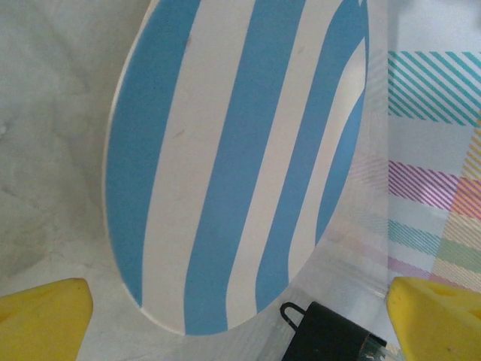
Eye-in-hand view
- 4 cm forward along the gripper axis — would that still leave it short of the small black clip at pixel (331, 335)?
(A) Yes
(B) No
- A
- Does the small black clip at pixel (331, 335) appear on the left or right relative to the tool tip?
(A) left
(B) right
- B
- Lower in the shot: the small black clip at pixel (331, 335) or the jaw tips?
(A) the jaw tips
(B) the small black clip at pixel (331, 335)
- B
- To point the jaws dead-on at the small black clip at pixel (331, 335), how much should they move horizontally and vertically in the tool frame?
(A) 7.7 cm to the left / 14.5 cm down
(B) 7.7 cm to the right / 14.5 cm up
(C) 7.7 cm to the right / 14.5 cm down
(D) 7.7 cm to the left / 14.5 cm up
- C
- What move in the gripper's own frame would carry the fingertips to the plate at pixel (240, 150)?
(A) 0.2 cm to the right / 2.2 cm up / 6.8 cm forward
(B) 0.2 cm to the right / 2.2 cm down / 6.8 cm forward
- A
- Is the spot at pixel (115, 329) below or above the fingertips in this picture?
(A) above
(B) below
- B
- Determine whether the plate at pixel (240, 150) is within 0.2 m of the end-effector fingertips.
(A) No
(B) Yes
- B
